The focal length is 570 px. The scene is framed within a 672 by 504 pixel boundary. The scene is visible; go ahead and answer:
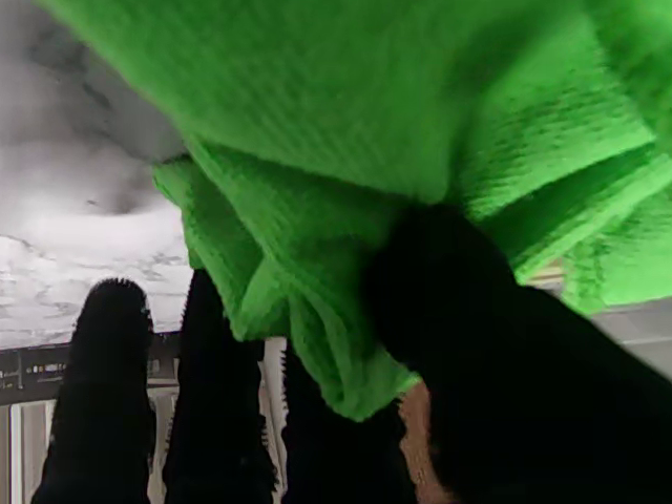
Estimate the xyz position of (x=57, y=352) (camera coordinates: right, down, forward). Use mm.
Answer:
(-258, 95, 496)

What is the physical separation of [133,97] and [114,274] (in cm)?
15.8

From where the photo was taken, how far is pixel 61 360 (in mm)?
499

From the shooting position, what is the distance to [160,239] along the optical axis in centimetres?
19.5

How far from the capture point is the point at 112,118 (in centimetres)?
10.2

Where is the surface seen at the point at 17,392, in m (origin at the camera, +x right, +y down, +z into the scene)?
(-0.287, 0.129, 0.477)

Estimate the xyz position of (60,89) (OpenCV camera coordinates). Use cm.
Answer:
(-4.6, -2.7, 8.8)

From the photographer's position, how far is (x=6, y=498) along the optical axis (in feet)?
1.490

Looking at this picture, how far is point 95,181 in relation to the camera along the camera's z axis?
0.130 metres

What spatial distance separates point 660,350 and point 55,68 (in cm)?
81.4

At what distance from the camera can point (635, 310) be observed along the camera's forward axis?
0.769 m

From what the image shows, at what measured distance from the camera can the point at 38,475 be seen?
18.48 inches

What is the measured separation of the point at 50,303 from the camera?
278mm

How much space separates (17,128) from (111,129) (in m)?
0.018

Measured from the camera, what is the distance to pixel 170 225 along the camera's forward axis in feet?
0.587
